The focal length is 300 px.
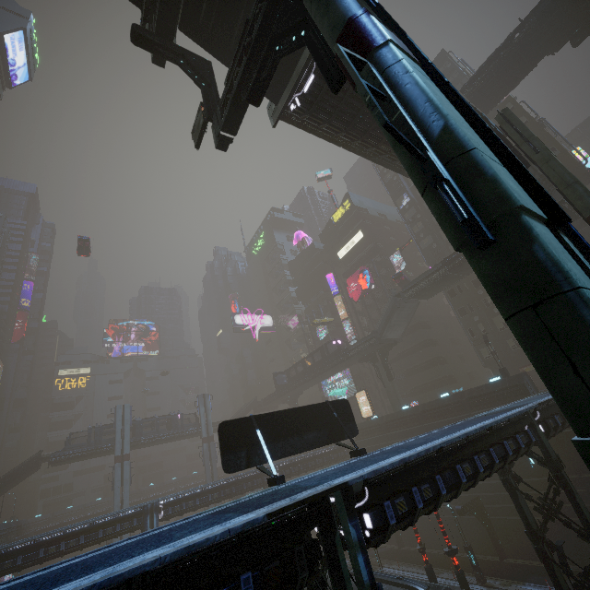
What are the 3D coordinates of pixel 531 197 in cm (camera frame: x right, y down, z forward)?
(285, -117, 356)

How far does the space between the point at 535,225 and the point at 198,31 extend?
18.3 meters

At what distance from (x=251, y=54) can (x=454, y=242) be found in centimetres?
1042

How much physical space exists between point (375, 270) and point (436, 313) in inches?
571

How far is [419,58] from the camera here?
4.98 m

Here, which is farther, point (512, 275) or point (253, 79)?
point (253, 79)

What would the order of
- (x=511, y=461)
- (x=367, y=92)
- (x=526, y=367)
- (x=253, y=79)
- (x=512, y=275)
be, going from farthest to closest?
(x=526, y=367) > (x=511, y=461) > (x=253, y=79) > (x=367, y=92) > (x=512, y=275)

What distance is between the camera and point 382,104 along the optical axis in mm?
4043

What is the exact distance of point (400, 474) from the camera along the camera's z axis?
30.2 feet

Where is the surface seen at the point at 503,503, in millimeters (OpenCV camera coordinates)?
(19199, 19199, 27125)

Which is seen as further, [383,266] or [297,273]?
[297,273]

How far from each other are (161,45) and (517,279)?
1763 centimetres

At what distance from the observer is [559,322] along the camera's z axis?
258 centimetres

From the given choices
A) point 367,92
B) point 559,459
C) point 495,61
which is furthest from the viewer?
point 495,61

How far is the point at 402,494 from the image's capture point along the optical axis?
9.24 meters

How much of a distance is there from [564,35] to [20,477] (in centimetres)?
8546

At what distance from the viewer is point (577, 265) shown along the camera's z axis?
3.08 metres

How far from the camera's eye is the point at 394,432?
37.1m

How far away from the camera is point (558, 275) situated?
8.73ft

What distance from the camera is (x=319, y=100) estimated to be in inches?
582

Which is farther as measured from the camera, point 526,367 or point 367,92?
point 526,367

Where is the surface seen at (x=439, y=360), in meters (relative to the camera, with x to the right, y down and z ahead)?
(22.42, 10.24, 45.84)

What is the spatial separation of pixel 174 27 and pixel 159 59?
1615 millimetres
